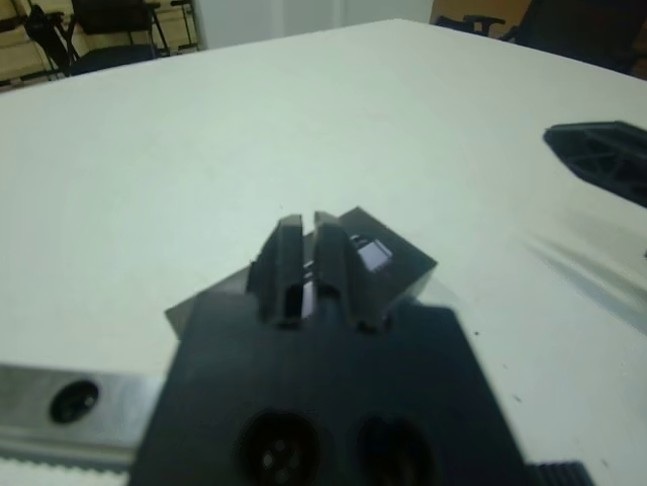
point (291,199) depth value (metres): 0.23
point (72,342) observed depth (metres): 0.15
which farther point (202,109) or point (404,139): point (202,109)
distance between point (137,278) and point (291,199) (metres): 0.12
